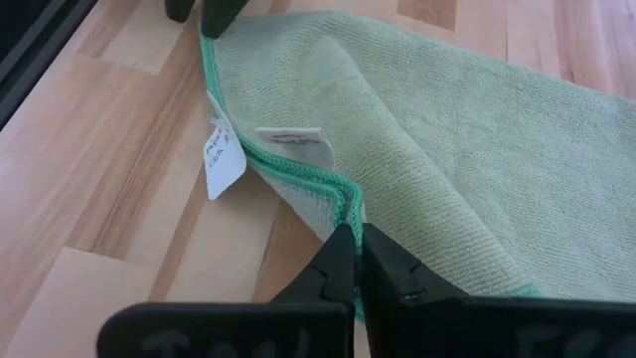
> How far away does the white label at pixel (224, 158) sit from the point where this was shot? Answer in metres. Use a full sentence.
The white label at pixel (224, 158) has a depth from the camera of 0.161 metres.
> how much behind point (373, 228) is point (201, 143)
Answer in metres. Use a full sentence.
Measured from the camera, point (201, 143) sits behind point (373, 228) by 0.071 metres.
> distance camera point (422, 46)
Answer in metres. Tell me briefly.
The depth at point (422, 46) is 0.219 metres.
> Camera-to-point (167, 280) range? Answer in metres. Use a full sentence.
From the viewpoint of this photo, point (167, 280) is 0.145 metres away.
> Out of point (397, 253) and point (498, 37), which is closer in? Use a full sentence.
In this photo, of point (397, 253) and point (498, 37), the one closer to the camera is point (397, 253).
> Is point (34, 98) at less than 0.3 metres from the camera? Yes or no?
yes
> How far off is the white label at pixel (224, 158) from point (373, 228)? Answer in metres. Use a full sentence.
A string stretched from point (373, 228) to the white label at pixel (224, 158) would measure 0.091 metres.
